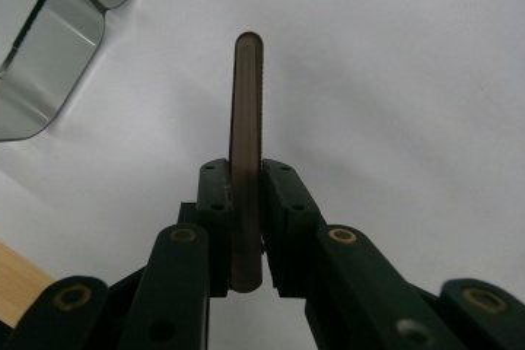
> Report the longest visible dimension of the brownish strip at (245, 142). I need it in millimeters.
69 mm.
